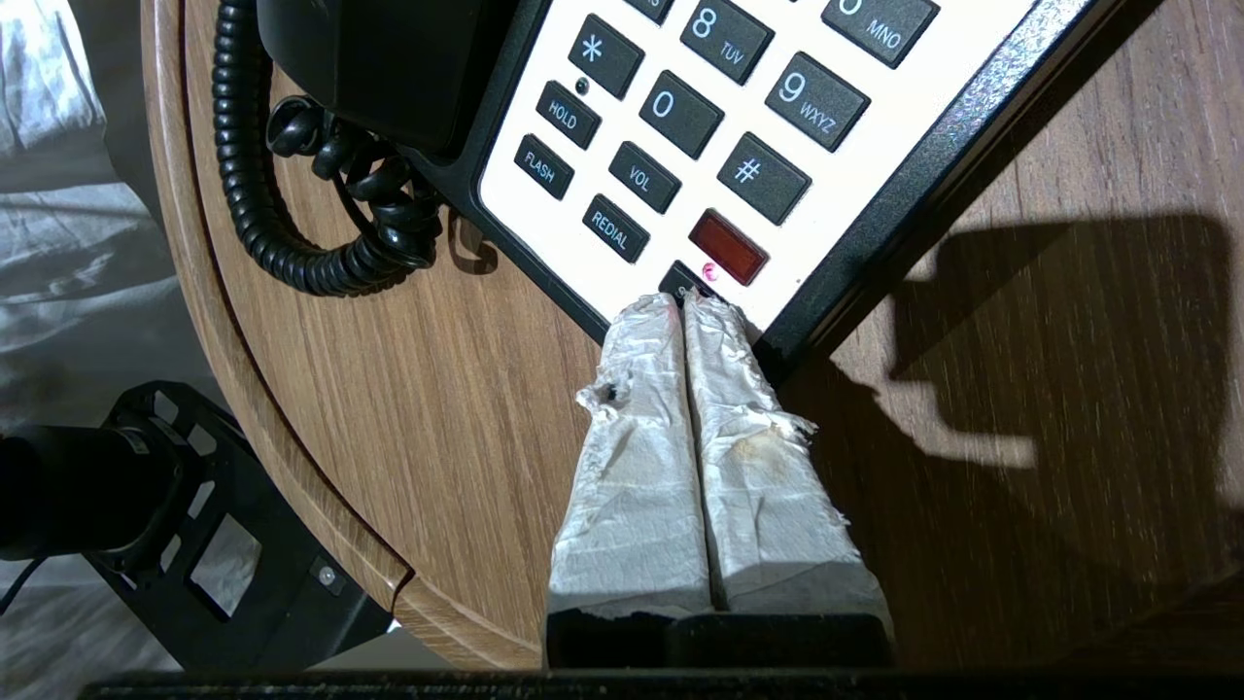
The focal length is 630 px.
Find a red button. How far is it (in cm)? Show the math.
Pixel: (728, 246)
Endpoints: (698, 222), (758, 272)
Size in pixels = sqrt((758 - 698)^2 + (272 - 222)^2) = 78 px
True size ≈ 1.5 cm
Distance from the camera = focal length * true size / size in pixels = 630 * 1.5 / 78 = 12.1 cm
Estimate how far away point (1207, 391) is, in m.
0.113
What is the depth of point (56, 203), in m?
0.403
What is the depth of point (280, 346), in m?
0.236
